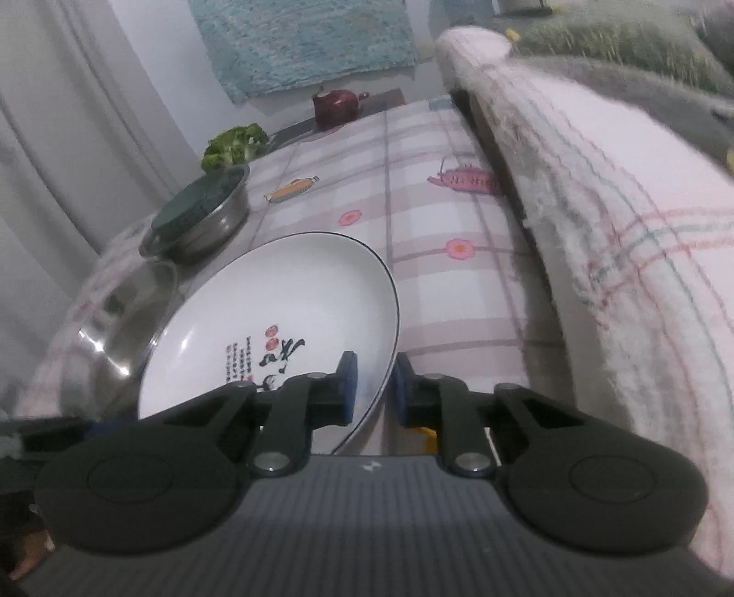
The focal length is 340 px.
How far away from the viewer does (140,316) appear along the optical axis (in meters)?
0.312

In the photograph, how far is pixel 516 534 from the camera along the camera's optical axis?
3.6cm

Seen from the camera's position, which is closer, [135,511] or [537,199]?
[135,511]

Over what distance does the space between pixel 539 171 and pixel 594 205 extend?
0.067m

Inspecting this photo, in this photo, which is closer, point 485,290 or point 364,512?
point 364,512

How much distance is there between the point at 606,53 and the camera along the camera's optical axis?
0.233 meters

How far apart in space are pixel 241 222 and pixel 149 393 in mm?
242

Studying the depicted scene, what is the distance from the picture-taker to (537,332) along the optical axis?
0.177 metres

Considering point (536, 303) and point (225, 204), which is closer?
point (536, 303)

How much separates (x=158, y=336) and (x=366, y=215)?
19.9 centimetres

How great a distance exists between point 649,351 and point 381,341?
112mm

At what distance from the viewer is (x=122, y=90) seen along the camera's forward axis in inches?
50.73

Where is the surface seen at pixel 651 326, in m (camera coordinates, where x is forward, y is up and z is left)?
(0.089, -0.017, -0.097)

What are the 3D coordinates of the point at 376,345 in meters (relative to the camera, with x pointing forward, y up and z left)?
(0.156, -0.031, -0.002)

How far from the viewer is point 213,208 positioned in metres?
0.343

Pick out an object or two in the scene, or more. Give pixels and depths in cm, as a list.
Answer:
- dark green bowl (202,207): 33.2 cm
- large shallow stainless-steel basin (119,317): 31.8 cm
- dark red teapot (337,106): 60.6 cm
- pink-and-white checked tablecloth (427,294): 20.7 cm

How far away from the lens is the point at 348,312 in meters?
0.182

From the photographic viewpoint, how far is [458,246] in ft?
0.757
